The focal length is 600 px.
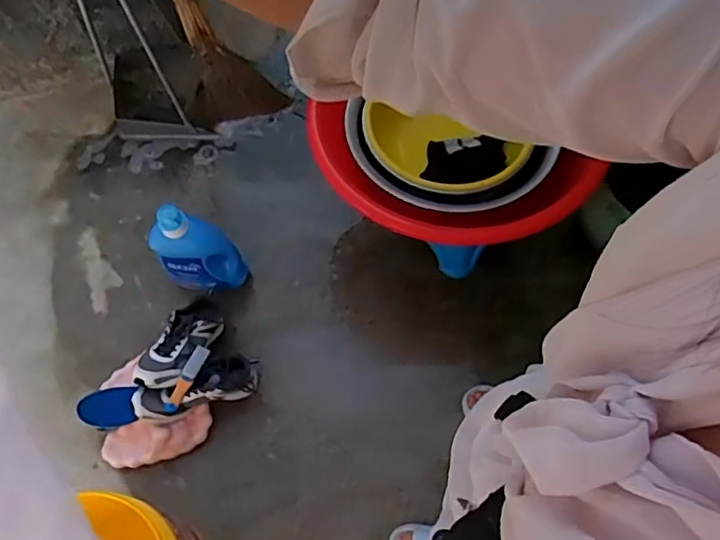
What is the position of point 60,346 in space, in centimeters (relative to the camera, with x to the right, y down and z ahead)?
(-73.1, 18.8, 145.4)

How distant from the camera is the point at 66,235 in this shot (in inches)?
64.96

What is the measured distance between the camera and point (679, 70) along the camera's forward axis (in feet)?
0.737

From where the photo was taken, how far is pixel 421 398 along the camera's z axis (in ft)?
4.679

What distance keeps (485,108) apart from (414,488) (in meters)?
1.192

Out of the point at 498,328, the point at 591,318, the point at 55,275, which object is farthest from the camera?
the point at 55,275

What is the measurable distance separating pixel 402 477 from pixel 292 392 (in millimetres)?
325

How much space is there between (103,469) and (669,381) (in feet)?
4.554

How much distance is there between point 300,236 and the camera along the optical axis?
1.687m

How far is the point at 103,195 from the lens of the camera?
1718 mm

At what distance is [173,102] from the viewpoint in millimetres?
1714

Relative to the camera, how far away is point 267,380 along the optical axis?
1.437 m

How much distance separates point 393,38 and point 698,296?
0.175m

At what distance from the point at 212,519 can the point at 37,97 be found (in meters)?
1.316

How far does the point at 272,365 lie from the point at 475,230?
0.627 meters

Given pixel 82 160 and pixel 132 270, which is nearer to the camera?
pixel 132 270

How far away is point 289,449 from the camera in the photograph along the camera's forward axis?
1.382 meters

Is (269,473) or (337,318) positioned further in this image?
(337,318)

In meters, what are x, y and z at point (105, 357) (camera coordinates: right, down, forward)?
(-0.623, 0.214, 1.457)

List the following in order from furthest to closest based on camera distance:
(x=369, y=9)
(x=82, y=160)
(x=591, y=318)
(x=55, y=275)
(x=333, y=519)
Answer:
(x=82, y=160) → (x=55, y=275) → (x=333, y=519) → (x=591, y=318) → (x=369, y=9)

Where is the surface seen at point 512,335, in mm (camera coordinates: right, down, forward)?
(369, 158, 1439)

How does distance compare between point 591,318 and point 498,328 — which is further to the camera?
point 498,328

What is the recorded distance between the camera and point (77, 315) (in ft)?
5.025
